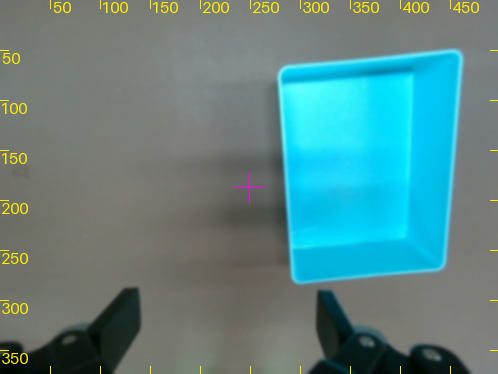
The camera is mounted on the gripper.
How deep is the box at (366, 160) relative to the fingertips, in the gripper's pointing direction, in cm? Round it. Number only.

36

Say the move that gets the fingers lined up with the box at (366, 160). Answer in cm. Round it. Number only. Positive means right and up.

(+22, +7)

